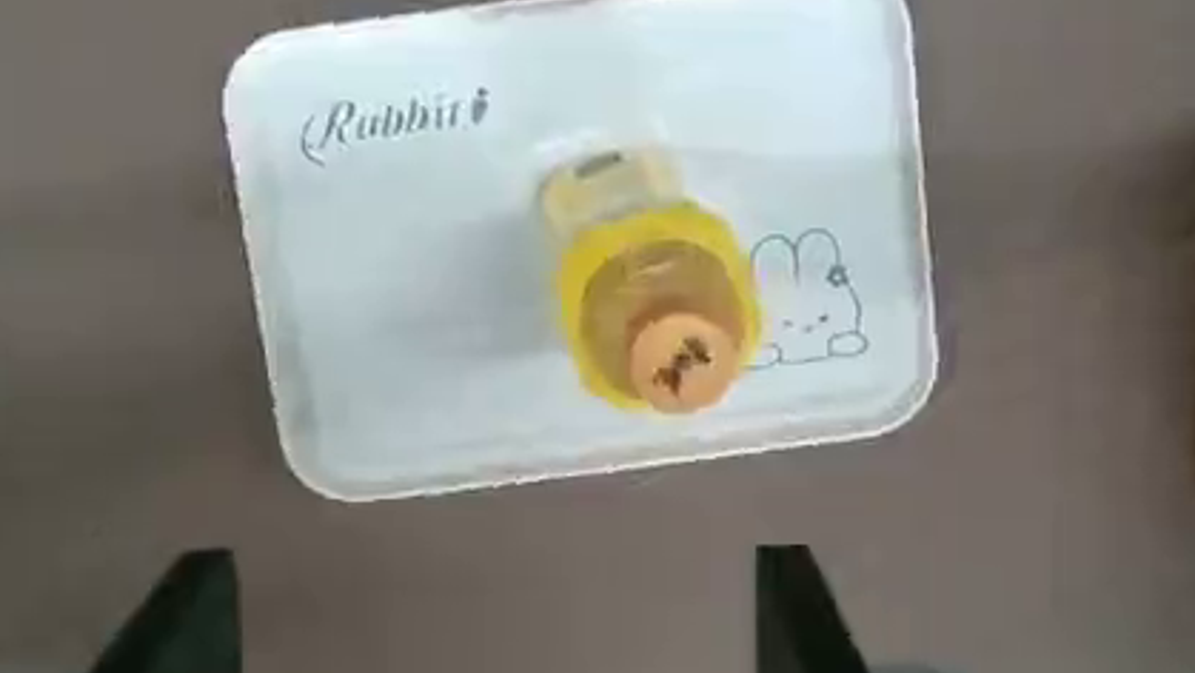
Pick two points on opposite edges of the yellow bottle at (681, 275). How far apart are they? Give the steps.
Actual span ≈ 5.9 cm
Edge pixels: (557, 296), (749, 265)
Span in pixels = √((749 - 557)² + (296 - 265)²) = 194 px
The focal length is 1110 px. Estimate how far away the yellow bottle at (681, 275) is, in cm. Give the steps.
Distance = focal length · actual span / span in pixels = 1110 · 5.9 / 194 = 33.8 cm
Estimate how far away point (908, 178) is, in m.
0.504
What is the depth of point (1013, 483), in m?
0.528
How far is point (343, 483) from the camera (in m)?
0.518
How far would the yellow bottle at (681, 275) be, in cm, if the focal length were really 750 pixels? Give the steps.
Distance = focal length · actual span / span in pixels = 750 · 5.9 / 194 = 22.8 cm
